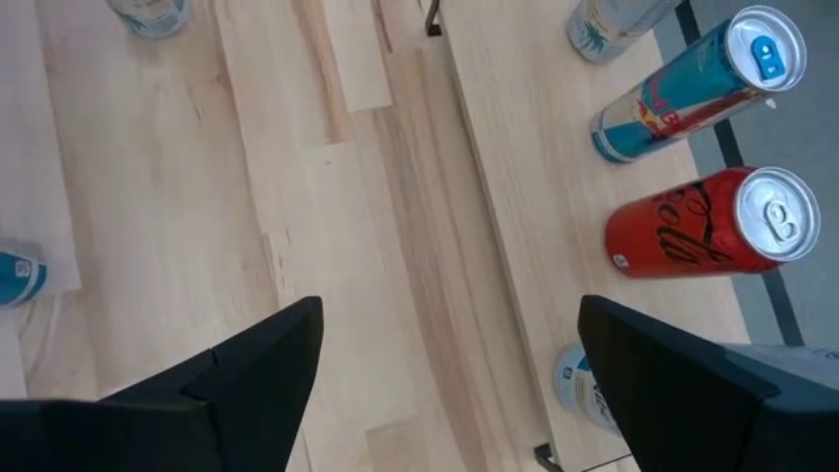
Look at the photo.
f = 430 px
If this photo were flipped vertically, which side would the blue-and-silver can at <21, 262> be on, left or right? -> left
Reading this photo left to right like a line of text, which comes first, the red can at <732, 223> or the blue-and-silver can at <21, 262>? -> the blue-and-silver can
After a top-bottom mirror of this image, would the blue-topped can at <741, 66> sit in the right or left half? -> right
After a horizontal flip (left swapped with right), which half of the image would the red can at <732, 223> be in, left or right? -> left
Picture a shutter sliding down over the image from the top. Which gets covered first: the red can at <732, 223> or the white can at <152, 19>? -> the white can
From the camera's view, which side of the blue-topped can at <741, 66> should I push, left or right, to slide it away from the white can at <152, 19>? -> left
